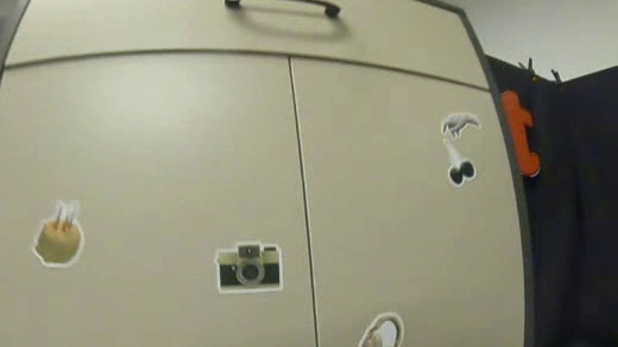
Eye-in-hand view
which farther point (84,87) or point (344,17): Point (344,17).
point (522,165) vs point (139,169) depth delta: 66 cm.
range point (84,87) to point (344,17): 26 cm.
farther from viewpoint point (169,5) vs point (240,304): Point (169,5).
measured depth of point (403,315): 28 cm.
